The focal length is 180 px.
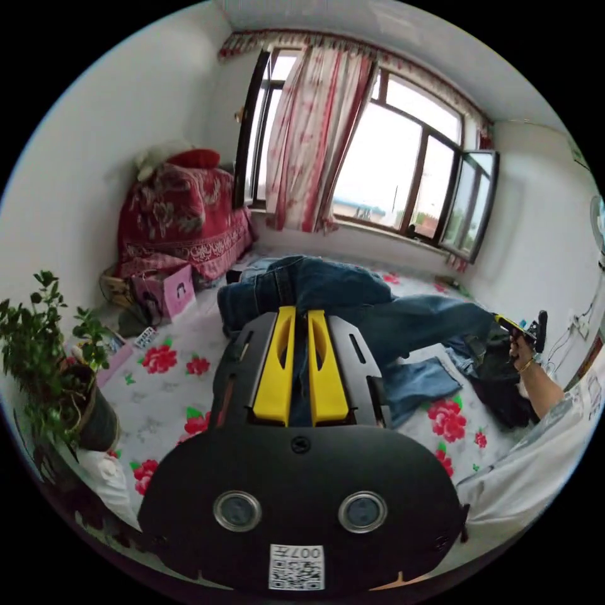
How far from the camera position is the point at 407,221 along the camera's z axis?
1732 millimetres

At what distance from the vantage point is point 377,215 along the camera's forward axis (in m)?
1.754

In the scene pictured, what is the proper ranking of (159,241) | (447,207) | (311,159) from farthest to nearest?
(447,207), (311,159), (159,241)

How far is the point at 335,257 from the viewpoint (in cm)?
158.0

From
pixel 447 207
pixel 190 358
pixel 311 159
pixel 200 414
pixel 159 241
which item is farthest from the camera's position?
pixel 447 207

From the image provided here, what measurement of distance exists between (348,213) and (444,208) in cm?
125.7

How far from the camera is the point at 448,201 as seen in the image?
1.493 metres

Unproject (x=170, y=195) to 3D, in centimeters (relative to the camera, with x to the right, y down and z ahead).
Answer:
(-67.8, -55.7, 62.5)

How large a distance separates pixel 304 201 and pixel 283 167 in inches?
14.47

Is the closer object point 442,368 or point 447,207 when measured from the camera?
point 442,368

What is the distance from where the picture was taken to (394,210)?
5.613 ft

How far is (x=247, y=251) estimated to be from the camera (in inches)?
58.31

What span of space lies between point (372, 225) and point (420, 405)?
5.875 ft

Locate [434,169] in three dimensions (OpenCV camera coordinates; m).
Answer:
(1.511, -1.601, 1.349)

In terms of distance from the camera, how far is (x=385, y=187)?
1586 mm

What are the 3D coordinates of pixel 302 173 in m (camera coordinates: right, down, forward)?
(-0.029, -1.175, 1.315)

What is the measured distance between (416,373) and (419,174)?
6.964 feet

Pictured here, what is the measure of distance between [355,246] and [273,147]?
4.056ft

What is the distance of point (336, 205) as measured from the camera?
1.701 meters

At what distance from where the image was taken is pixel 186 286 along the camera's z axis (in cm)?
74.0

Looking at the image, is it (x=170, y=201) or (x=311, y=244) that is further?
(x=311, y=244)

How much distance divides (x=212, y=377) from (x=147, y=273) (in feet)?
1.839

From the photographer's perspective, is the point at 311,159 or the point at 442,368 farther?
the point at 311,159
